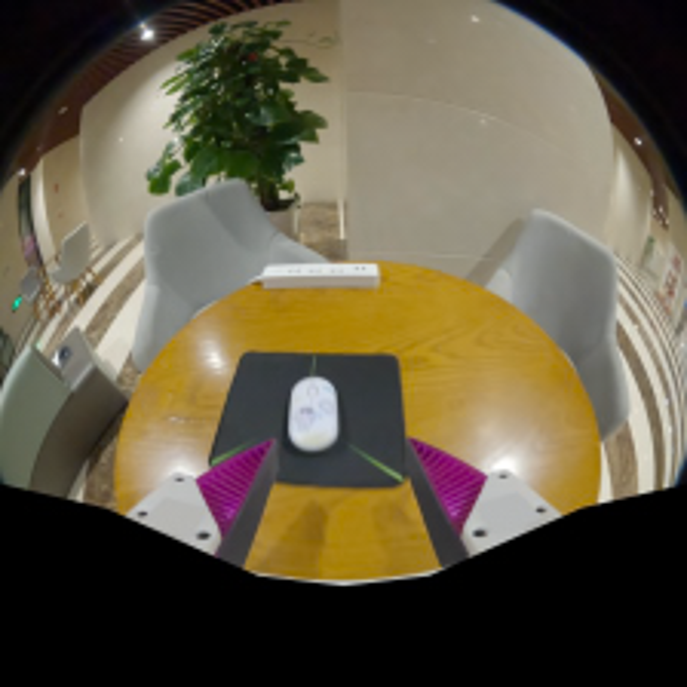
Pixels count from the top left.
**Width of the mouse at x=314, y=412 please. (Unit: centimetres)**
Measured across, the mouse at x=314, y=412 comes to 5.6 cm.

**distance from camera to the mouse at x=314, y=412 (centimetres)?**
The image puts the mouse at x=314, y=412 at a depth of 31.6 cm.

